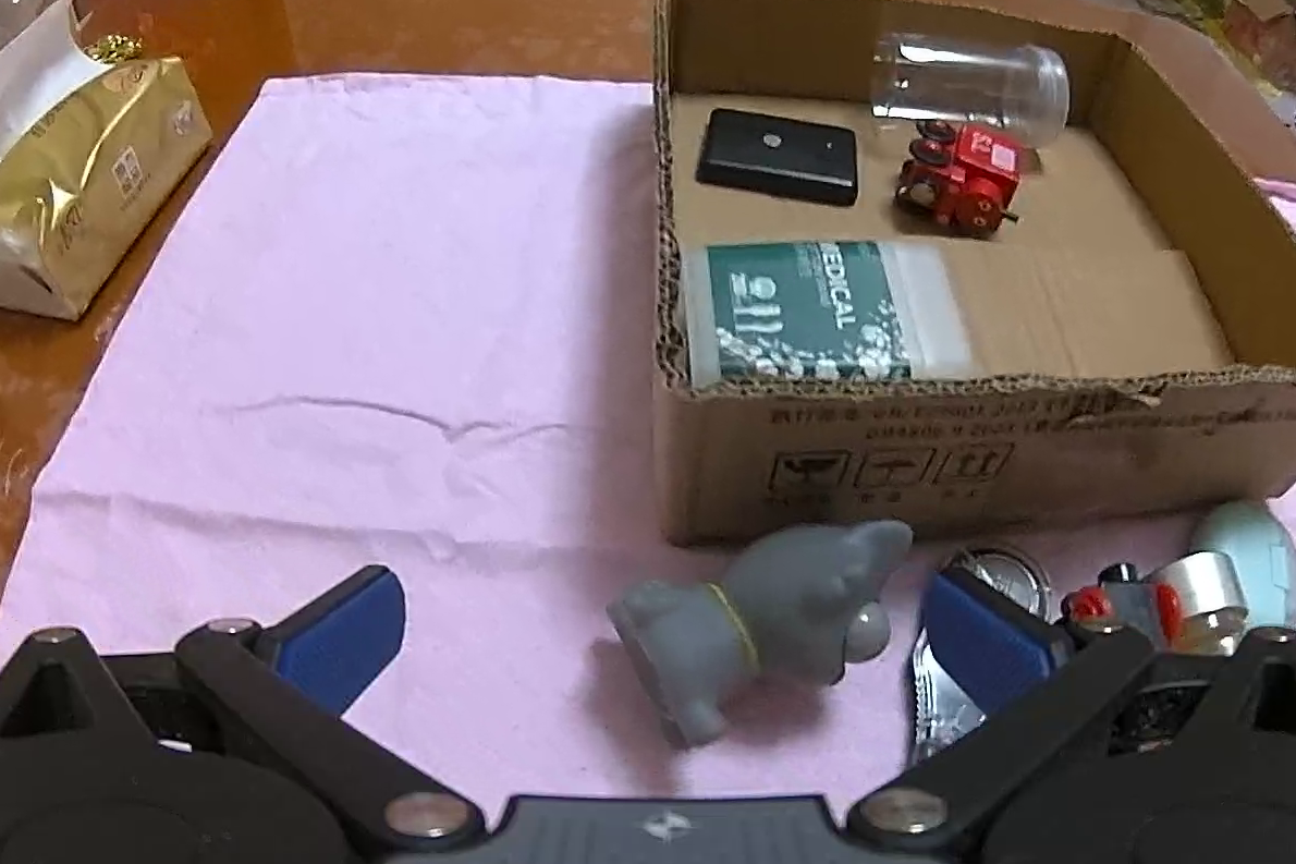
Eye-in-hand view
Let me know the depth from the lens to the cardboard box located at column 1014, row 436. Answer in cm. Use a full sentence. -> Relative to the camera, the cardboard box located at column 1014, row 436 sits at a depth of 21 centimetres.
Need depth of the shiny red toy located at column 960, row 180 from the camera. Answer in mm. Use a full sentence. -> The camera is separated from the shiny red toy located at column 960, row 180 by 307 millimetres.
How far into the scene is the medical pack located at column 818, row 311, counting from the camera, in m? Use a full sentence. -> The distance from the camera to the medical pack located at column 818, row 311 is 0.23 metres.
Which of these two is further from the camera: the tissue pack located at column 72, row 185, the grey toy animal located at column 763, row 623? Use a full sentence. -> Between the tissue pack located at column 72, row 185 and the grey toy animal located at column 763, row 623, the more distant from the lens is the tissue pack.
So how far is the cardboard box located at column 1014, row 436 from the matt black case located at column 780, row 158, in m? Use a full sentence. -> The distance separating the cardboard box located at column 1014, row 436 and the matt black case located at column 780, row 158 is roughly 0.17 metres.
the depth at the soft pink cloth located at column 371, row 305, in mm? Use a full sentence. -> The soft pink cloth located at column 371, row 305 is at a depth of 300 millimetres.
